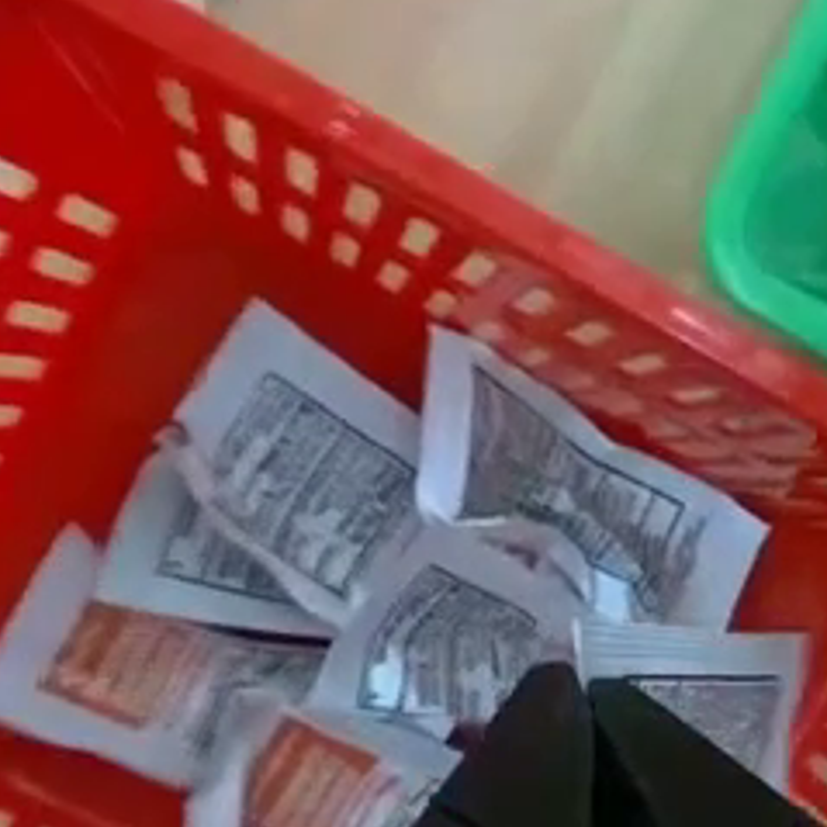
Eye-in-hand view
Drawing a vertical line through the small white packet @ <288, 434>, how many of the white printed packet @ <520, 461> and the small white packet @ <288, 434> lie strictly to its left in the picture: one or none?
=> none
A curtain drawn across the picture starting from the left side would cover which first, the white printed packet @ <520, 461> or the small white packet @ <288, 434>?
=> the small white packet
